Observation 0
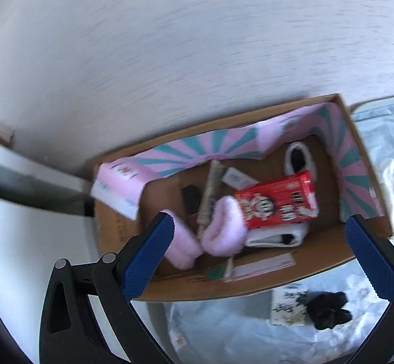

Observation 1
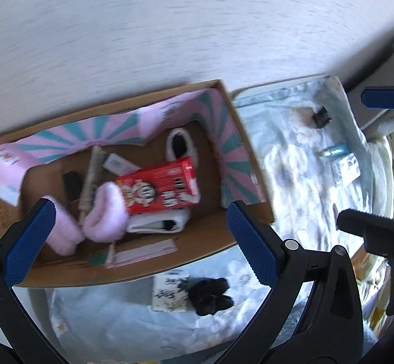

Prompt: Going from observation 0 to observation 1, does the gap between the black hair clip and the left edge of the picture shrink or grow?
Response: shrink

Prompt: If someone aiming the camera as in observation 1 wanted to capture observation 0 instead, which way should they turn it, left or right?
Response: left

